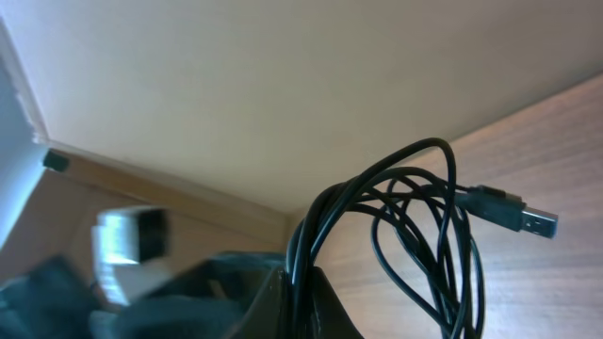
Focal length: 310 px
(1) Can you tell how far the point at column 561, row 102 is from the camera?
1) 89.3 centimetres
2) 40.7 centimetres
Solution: 2
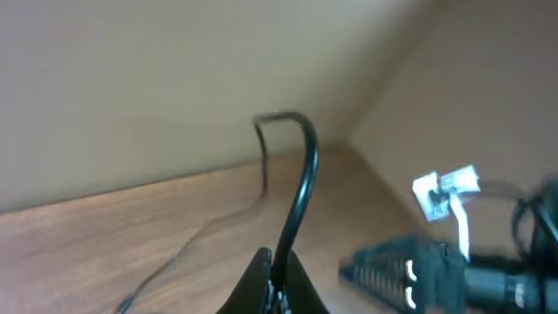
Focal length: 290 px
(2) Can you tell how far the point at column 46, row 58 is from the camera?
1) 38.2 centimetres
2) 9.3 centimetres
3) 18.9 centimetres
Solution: 1
